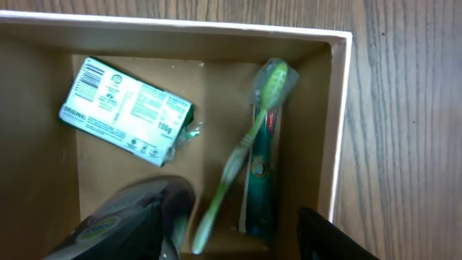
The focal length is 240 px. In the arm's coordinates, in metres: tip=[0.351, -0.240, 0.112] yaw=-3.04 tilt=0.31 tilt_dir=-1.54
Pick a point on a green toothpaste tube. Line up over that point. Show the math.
Green toothpaste tube: at (261, 183)
Spot straight below the gripper: (228, 147)
Gap right in the image ≈ 0.029 m
Gap up in the image ≈ -0.026 m
Image right, in the arm's axes = (cos(yaw), sin(yaw)) = (cos(-3.04), sin(-3.04)) = (-0.995, -0.101)
Image up, in the arm's axes = (-sin(yaw), cos(yaw)) = (0.101, -0.995)
Move = gap right × image right + gap up × image up = 0.029 × (-0.995, -0.101) + (-0.026) × (0.101, -0.995) = (-0.031, 0.023) m
New position = tip + move = (0.351, -0.240) + (-0.031, 0.023) = (0.320, -0.217) m
Distance to move = √((-0.031)² + 0.023²) = 0.039 m
Already lined up (within 0.02 m)? 0.039 ≥ 0.02, so no
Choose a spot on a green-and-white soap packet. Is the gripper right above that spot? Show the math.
Green-and-white soap packet: at (124, 108)
Spot straight below the gripper: (228, 147)
Gap right in the image ≈ -0.079 m
Gap up in the image ≈ 0.036 m
Image right, in the arm's axes = (cos(yaw), sin(yaw)) = (cos(-3.04), sin(-3.04)) = (-0.995, -0.101)
Image up, in the arm's axes = (-sin(yaw), cos(yaw)) = (0.101, -0.995)
Move = gap right × image right + gap up × image up = -0.079 × (-0.995, -0.101) + 0.036 × (0.101, -0.995) = (0.082, -0.028) m
New position = tip + move = (0.351, -0.240) + (0.082, -0.028) = (0.433, -0.268) m
Distance to move = √(0.082² + (-0.028)²) = 0.087 m
Lined up (within 0.02 m)? 0.087 ≥ 0.02, so no
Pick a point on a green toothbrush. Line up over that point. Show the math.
Green toothbrush: at (242, 151)
Spot straight below the gripper: (228, 147)
Gap right in the image ≈ 0.012 m
Gap up in the image ≈ 0.000 m
Image right, in the arm's axes = (cos(yaw), sin(yaw)) = (cos(-3.04), sin(-3.04)) = (-0.995, -0.101)
Image up, in the arm's axes = (-sin(yaw), cos(yaw)) = (0.101, -0.995)
Move = gap right × image right + gap up × image up = 0.012 × (-0.995, -0.101) + 0.000 × (0.101, -0.995) = (-0.012, -0.001) m
New position = tip + move = (0.351, -0.240) + (-0.012, -0.001) = (0.339, -0.241) m
Distance to move = √((-0.012)² + (-0.001)²) = 0.012 m
Already lined up (within 0.02 m)? 0.012 < 0.02, so yes
